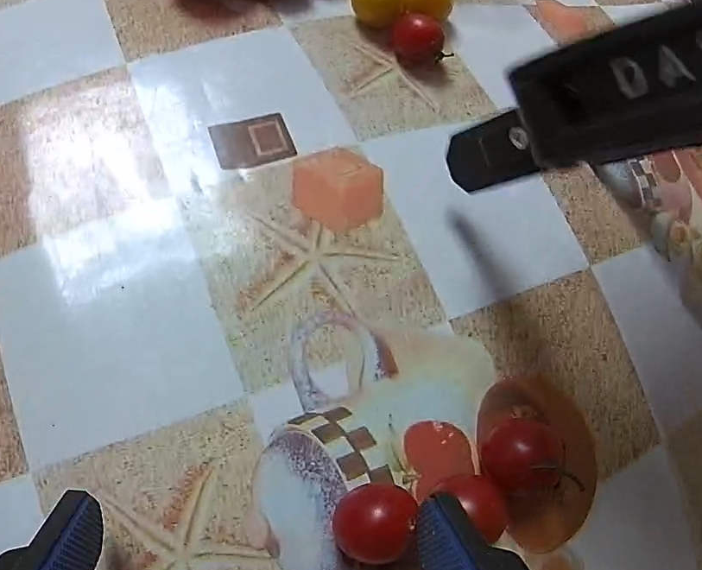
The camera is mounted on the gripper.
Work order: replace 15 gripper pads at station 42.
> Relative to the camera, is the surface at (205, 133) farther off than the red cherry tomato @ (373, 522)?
Yes.
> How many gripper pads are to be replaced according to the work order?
15 gripper pads
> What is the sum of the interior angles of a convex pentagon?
The interior angles of a convex pentagon sum to 540 degrees.
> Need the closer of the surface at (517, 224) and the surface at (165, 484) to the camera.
The surface at (165, 484).
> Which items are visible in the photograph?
The photograph shows red tomatoes, yellow round items, a black device with pale lettering, gripper fingers and a printed table covering.
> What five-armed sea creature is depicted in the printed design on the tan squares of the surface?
Starfish
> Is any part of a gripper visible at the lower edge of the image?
Yes, it is.
